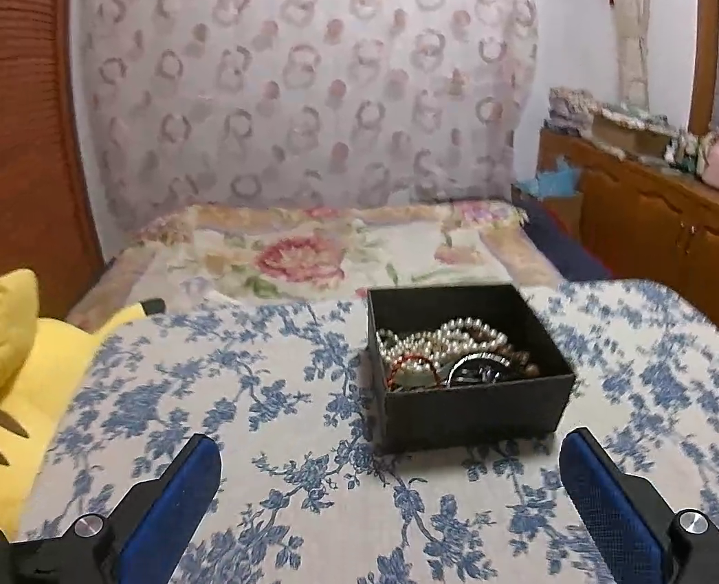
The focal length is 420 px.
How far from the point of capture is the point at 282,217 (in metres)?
1.426

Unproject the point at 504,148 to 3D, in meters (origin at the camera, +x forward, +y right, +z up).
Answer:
(2.113, 0.772, 0.789)

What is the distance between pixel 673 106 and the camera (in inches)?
59.65

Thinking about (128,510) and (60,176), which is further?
(60,176)

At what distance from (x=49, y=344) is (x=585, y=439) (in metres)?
0.644

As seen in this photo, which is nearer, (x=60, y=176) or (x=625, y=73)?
(x=60, y=176)

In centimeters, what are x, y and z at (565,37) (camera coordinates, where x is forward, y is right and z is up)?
(184.8, 111.1, 145.3)

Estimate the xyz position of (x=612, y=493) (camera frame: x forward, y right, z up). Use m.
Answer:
(0.073, 0.055, -0.044)

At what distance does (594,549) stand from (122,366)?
406 millimetres

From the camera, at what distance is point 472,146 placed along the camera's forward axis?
2.104 m

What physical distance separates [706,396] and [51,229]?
1321 millimetres

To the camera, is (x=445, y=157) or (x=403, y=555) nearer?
(x=403, y=555)

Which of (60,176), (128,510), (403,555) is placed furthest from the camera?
(60,176)

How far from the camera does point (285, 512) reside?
229 mm

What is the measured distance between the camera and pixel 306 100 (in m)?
1.909

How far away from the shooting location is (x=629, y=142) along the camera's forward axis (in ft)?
4.809

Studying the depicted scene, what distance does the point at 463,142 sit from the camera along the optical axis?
2.094 m

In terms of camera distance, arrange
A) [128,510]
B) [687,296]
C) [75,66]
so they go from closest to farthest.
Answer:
[128,510] < [687,296] < [75,66]

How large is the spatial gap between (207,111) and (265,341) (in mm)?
1861

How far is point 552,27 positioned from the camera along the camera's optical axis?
71.78 inches

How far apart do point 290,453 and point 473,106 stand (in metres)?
2.134

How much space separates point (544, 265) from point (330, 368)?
37.74 inches

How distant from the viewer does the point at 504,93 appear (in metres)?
1.964
